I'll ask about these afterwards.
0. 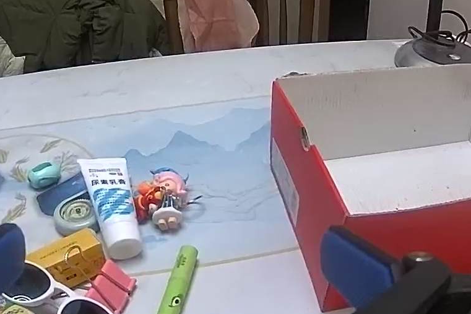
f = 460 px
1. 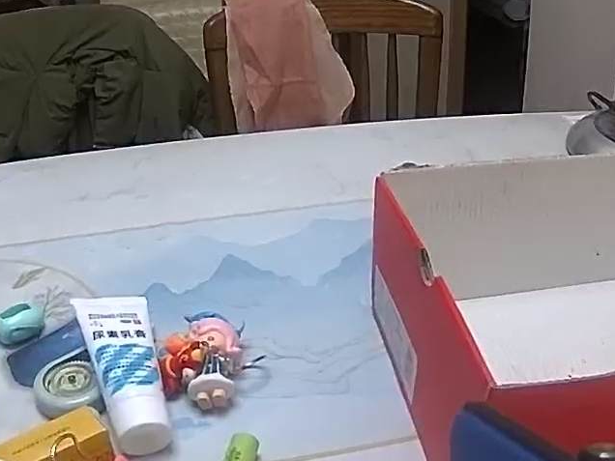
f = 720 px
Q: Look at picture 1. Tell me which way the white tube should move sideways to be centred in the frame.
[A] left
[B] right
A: [B]
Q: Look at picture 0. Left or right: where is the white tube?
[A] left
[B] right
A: [A]
